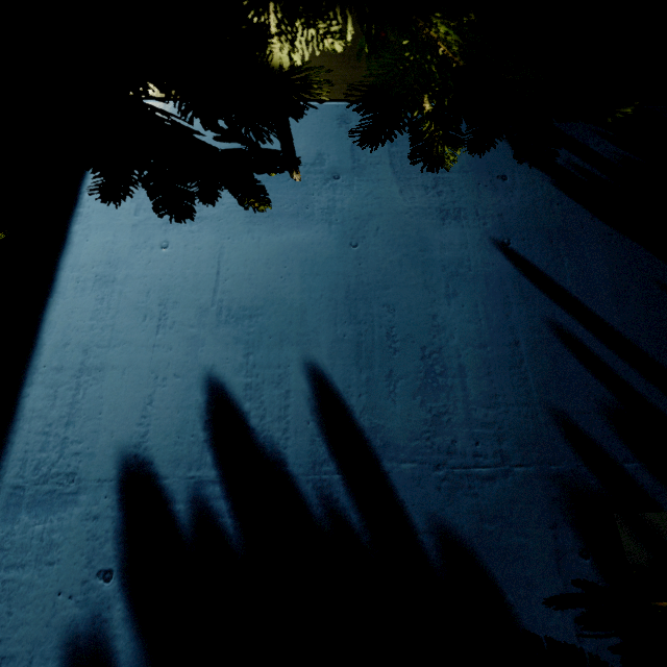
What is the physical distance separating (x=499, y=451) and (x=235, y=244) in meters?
1.68

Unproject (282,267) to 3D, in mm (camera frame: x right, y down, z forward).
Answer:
(-272, -356, 1792)

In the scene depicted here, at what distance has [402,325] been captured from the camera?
5.56 ft

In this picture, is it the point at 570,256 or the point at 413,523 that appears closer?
the point at 413,523

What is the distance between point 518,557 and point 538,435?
0.51m

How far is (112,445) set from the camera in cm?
145

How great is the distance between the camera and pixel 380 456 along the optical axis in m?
1.47

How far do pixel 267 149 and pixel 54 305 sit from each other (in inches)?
55.4

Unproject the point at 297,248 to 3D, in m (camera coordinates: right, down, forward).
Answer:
(-0.20, -0.47, 1.84)

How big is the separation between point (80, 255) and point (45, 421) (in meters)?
0.86

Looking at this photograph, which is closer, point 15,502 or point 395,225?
point 15,502

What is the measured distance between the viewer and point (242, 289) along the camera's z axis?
174cm

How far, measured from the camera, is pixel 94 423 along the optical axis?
1.48 metres

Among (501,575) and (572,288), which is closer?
(501,575)

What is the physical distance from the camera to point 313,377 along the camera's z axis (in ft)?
5.20

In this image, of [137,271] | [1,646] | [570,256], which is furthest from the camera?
[570,256]

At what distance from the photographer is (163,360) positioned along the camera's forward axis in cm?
159

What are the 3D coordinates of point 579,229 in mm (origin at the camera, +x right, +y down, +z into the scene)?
(1437, -605, 1944)

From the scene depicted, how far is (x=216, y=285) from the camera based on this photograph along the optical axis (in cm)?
174

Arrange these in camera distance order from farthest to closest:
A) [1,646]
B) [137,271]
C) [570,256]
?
[570,256], [137,271], [1,646]

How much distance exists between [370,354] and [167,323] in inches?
40.2

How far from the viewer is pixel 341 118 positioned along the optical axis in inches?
86.7

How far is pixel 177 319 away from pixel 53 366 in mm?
588
